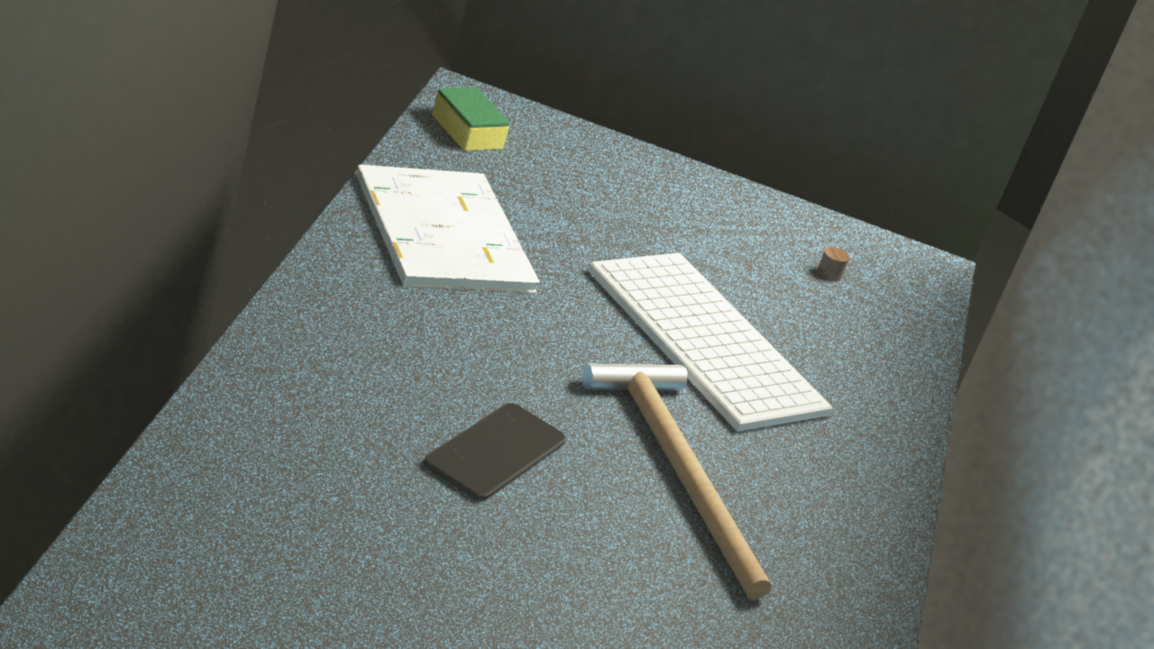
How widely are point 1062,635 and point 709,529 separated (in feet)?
1.52

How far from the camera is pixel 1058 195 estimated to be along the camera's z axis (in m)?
2.41

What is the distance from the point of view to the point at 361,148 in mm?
4273

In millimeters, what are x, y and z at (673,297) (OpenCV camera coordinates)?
(109, -31, 2250)

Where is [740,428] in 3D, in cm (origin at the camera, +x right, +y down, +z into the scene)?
(17.1, 10.9, 208.7)

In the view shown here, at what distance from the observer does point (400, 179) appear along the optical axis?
2309 millimetres

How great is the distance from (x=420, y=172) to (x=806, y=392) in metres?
0.53

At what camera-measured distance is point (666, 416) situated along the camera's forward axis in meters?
2.03

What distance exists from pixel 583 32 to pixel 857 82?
0.37 meters

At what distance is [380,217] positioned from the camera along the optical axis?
2.23 meters

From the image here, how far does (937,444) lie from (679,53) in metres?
0.73

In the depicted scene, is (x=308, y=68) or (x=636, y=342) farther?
(x=308, y=68)

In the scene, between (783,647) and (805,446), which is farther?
(805,446)

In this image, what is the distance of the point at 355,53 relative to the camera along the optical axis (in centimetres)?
463.7

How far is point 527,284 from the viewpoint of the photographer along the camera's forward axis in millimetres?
2203

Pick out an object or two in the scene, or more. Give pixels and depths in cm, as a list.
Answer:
- book (445, 230): 224.2 cm
- keyboard (709, 342): 219.1 cm

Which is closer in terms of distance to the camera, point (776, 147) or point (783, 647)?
point (783, 647)

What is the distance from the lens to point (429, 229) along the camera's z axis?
2234mm
